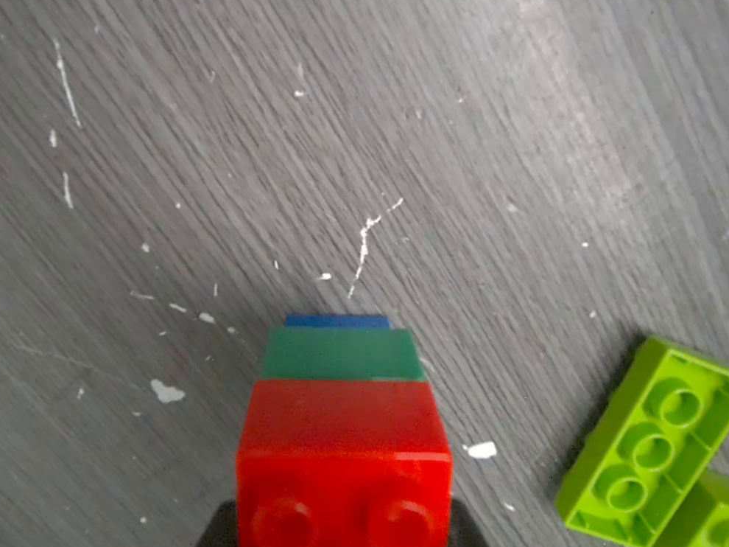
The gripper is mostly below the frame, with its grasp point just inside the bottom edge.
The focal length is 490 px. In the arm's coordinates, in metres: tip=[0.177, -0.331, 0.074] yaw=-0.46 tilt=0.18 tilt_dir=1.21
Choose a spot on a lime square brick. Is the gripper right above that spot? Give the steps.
Lime square brick: at (727, 539)
Where the gripper would land: (331, 531)
Offset right in the picture ≈ 0.119 m
Offset up in the picture ≈ -0.047 m
Picture right, in the arm's axes = (cos(yaw), sin(yaw)) = (cos(-0.46), sin(-0.46)) = (0.896, -0.444)
Picture up, in the arm's axes = (-sin(yaw), cos(yaw)) = (0.444, 0.896)
Move = offset right * picture right + offset up * picture up = 0.119 * (0.896, -0.444) + (-0.047) * (0.444, 0.896) = (0.086, -0.095) m
Goal = tip + move = (0.177, -0.331) + (0.086, -0.095) = (0.263, -0.426) m
Distance to move = sqrt(0.086^2 + (-0.095)^2) = 0.128 m
Lined up (within 0.02 m)? 0.128 >= 0.02, so no
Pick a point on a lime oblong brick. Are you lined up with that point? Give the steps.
Lime oblong brick: at (679, 402)
Where the gripper would land: (331, 531)
Offset right in the picture ≈ 0.109 m
Offset up in the picture ≈ -0.012 m, after correcting for the viewing angle (in raw pixels, the point is above the landing spot)
Picture right, in the arm's axes = (cos(yaw), sin(yaw)) = (cos(-0.46), sin(-0.46)) = (0.896, -0.444)
Picture up, in the arm's axes = (-sin(yaw), cos(yaw)) = (0.444, 0.896)
Move = offset right * picture right + offset up * picture up = 0.109 * (0.896, -0.444) + (-0.012) * (0.444, 0.896) = (0.092, -0.059) m
Goal = tip + move = (0.177, -0.331) + (0.092, -0.059) = (0.269, -0.390) m
Distance to move = sqrt(0.092^2 + (-0.059)^2) = 0.109 m
Lined up (within 0.02 m)? 0.109 >= 0.02, so no
